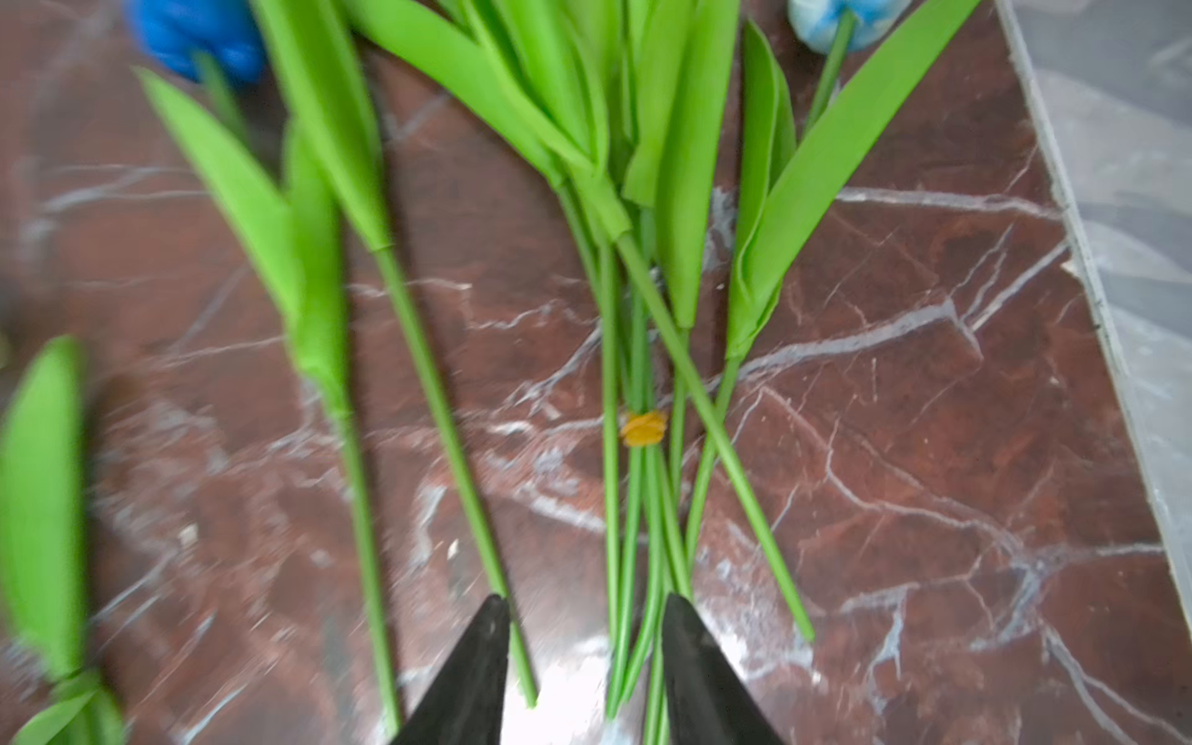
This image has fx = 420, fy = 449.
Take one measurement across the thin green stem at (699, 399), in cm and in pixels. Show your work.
Actual size ≈ 14.8 cm
Edges: (621, 236), (814, 635)
Size in pixels = √((814 − 621)² + (635 − 236)²) = 443 px
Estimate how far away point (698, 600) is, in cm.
15.6
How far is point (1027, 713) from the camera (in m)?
0.155
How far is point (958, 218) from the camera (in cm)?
15.0
